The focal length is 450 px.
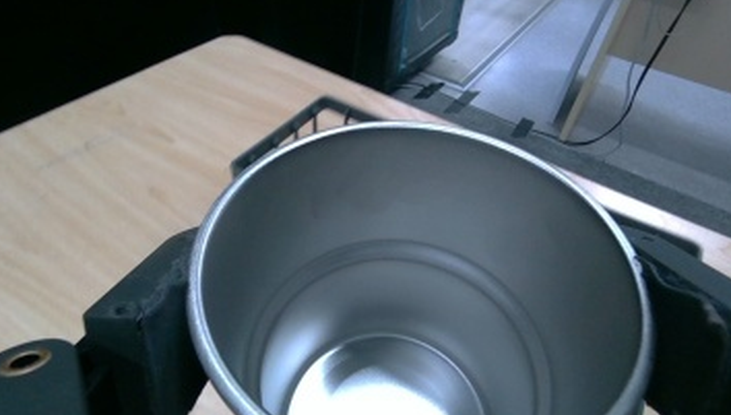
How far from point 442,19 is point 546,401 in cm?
197.2

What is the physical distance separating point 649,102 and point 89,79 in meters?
2.016

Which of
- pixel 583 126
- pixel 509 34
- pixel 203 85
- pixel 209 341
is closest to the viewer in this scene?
pixel 209 341

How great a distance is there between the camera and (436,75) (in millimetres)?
1918

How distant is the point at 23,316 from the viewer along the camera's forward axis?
0.930 feet

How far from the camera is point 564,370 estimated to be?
86 mm

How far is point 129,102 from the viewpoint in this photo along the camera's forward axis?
0.459 m

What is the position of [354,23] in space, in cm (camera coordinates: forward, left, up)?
(141.8, 3.5, 57.5)

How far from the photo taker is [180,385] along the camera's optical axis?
73 millimetres

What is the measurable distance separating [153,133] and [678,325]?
0.444 metres

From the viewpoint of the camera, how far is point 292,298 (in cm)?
10.8

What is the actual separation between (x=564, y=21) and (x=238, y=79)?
95.79 inches

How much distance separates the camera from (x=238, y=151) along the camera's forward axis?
0.413 metres

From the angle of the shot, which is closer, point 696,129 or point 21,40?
point 21,40

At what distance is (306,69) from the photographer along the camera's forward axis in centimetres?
53.0

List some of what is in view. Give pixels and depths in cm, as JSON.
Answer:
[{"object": "steel cup", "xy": [420, 312], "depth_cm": 12.8}]

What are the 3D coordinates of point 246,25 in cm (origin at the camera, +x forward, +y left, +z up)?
(149.0, 39.0, 59.7)

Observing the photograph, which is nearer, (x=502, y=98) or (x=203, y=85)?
(x=203, y=85)
